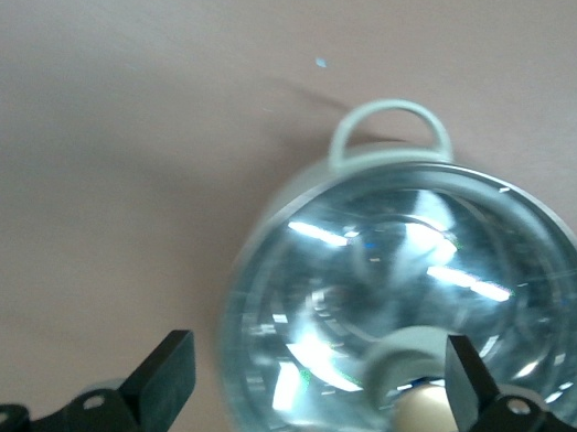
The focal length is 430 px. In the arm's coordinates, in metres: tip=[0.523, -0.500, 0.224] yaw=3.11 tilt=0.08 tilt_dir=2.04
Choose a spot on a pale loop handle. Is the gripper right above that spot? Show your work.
Pale loop handle: at (342, 163)
Where the gripper would land: (326, 224)
Error right in the image ≈ 0.013 m
Error up in the image ≈ 0.064 m
Image right, in the arm's axes = (cos(yaw), sin(yaw)) = (cos(3.11), sin(3.11)) = (-1.000, 0.032)
Image up, in the arm's axes = (-sin(yaw), cos(yaw)) = (-0.032, -1.000)
Move = error right × image right + error up × image up = 0.013 × (-1.000, 0.032) + 0.064 × (-0.032, -1.000) = (-0.015, -0.064) m
Target = tip + move = (0.523, -0.500) + (-0.015, -0.064) = (0.508, -0.564) m
Distance to move = √((-0.015)² + (-0.064)²) = 0.066 m
Lined up (within 0.02 m)? 0.066 ≥ 0.02, so no
